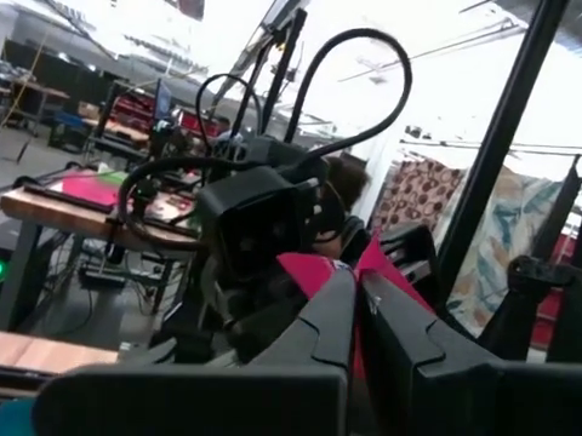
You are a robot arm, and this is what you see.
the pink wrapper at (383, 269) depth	10.3 centimetres
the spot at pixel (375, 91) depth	471.9 centimetres
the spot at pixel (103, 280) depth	245.0 centimetres
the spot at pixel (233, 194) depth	20.8 centimetres
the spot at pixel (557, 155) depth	336.0 centimetres
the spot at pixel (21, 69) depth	468.7 centimetres
